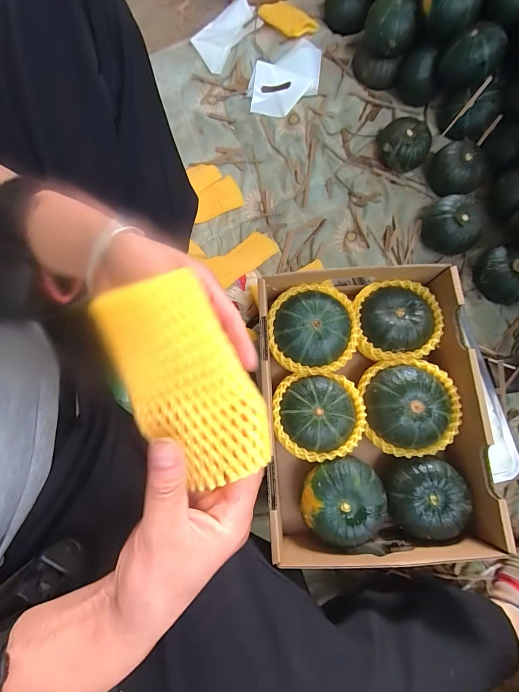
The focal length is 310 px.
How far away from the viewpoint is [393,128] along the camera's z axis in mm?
607

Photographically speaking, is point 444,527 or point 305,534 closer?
point 444,527

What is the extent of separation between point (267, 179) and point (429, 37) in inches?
15.44

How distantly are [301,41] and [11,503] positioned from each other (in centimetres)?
92.1

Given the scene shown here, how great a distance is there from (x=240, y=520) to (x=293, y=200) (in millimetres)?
579

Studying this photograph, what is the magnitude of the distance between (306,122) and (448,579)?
833 millimetres

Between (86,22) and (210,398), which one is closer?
(210,398)

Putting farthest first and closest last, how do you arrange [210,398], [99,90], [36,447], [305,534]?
[305,534] → [99,90] → [36,447] → [210,398]

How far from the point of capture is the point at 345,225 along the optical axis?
0.590 metres

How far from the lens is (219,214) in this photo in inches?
23.07

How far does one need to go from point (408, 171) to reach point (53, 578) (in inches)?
31.02

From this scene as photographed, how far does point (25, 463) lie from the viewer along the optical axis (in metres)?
0.249

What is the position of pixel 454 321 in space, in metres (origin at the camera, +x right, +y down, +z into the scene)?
(0.251, -0.031, 0.399)

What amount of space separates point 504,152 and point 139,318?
31.16 inches

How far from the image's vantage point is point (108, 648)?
0.175 m

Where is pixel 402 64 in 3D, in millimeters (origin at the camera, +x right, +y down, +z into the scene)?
(287, -566, 624)

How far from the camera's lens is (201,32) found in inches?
26.76

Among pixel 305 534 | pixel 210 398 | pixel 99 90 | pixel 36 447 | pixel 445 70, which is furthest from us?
pixel 445 70

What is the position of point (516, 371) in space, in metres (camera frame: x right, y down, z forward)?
(0.396, 0.040, 0.479)

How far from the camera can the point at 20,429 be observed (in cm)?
24.6

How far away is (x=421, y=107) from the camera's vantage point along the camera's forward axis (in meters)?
0.649

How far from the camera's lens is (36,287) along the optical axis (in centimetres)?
25.1

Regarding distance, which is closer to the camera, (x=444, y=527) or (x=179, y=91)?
(x=444, y=527)
